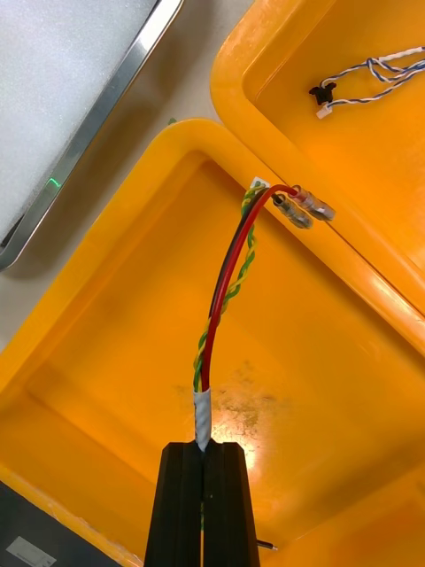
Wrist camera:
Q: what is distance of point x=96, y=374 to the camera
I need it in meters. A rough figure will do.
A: Maybe 0.30 m.
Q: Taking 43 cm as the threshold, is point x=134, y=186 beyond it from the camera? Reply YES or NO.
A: NO
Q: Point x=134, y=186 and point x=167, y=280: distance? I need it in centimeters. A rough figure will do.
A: It's about 10 cm.
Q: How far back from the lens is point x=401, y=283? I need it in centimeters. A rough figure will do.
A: Depth: 18 cm.
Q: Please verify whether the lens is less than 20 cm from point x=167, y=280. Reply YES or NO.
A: NO
